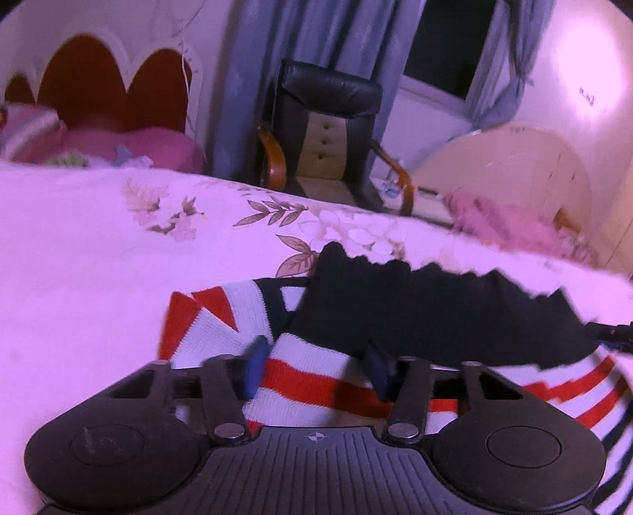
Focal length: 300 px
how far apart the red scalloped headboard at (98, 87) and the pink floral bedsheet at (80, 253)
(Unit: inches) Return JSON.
{"result_in": 58.6}
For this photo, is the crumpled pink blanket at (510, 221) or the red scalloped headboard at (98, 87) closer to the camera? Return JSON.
{"result": "red scalloped headboard"}
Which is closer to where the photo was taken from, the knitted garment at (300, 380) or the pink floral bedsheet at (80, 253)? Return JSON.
{"result": "knitted garment"}
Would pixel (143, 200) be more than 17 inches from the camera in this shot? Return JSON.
{"result": false}
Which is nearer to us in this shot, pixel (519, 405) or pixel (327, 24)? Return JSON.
{"result": "pixel (519, 405)"}
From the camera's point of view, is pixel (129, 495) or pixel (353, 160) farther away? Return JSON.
{"result": "pixel (353, 160)"}
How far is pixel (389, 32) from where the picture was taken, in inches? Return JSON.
{"result_in": 38.1}
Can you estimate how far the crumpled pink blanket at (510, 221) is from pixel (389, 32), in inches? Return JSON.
{"result_in": 48.4}
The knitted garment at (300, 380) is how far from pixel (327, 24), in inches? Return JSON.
{"result_in": 55.4}
